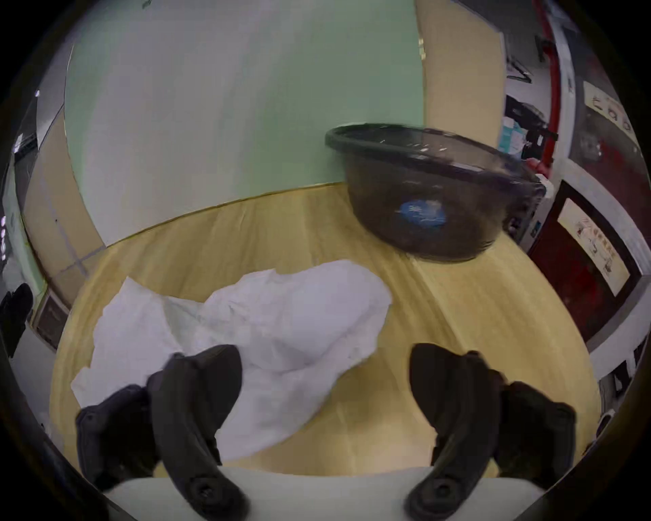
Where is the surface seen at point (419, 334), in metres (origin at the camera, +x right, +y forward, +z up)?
(0.103, 0.185, -0.081)

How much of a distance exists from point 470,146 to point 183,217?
0.755 metres

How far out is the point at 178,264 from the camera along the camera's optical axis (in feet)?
0.990

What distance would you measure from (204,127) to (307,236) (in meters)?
0.369

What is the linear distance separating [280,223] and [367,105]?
13.60 inches

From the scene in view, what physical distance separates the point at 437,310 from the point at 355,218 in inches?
8.57

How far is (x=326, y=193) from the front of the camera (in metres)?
0.431

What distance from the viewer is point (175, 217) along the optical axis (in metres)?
0.441

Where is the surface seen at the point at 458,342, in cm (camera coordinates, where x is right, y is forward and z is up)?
(14.9, 16.9, -9.1)

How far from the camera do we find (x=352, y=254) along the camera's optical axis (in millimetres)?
282

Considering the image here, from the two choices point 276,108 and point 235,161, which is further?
point 235,161

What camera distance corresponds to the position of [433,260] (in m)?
0.260

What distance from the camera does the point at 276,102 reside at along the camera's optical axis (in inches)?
12.70

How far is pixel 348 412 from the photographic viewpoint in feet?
0.452

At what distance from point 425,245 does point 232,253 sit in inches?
12.14

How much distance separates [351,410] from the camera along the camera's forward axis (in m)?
0.139

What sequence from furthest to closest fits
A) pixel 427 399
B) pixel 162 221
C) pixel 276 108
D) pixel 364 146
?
pixel 162 221
pixel 276 108
pixel 364 146
pixel 427 399

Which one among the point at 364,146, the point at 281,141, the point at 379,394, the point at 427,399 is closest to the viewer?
the point at 427,399

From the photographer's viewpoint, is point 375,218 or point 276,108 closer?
point 375,218

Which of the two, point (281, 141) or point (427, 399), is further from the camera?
point (281, 141)

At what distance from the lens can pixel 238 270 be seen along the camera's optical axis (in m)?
0.277

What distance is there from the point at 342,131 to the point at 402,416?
0.439m

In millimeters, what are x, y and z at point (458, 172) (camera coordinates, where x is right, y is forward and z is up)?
(122, 137, 80)
